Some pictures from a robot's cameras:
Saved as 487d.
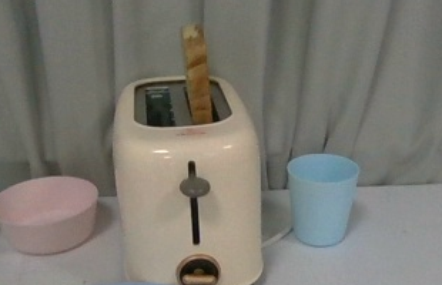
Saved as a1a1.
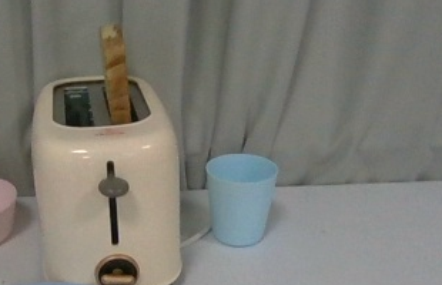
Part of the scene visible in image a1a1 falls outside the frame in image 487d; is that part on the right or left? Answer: right
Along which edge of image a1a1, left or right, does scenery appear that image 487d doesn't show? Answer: right
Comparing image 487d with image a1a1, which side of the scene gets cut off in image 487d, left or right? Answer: right
